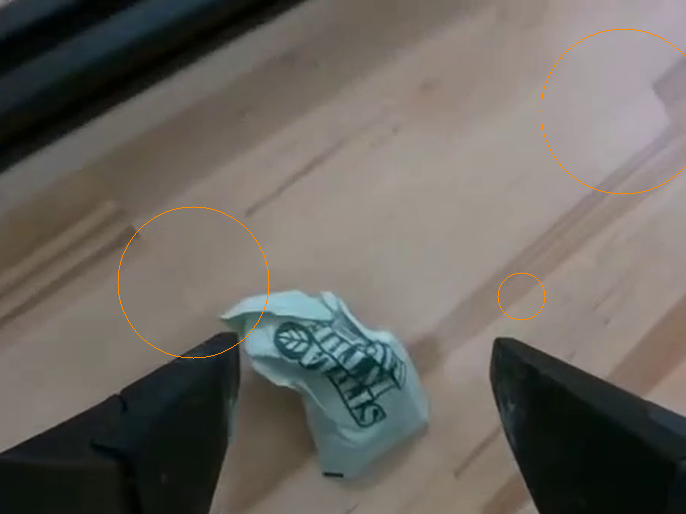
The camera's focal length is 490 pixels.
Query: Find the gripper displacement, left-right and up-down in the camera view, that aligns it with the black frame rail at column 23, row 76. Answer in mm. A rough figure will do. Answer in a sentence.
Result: The gripper is lined up with the black frame rail at column 23, row 76 once it moves 75 mm to the left and 60 mm up.
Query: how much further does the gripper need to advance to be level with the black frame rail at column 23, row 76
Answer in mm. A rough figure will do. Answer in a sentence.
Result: Only counting the approach direction, the black frame rail at column 23, row 76 is forward of the fingertip plane by 15 mm.
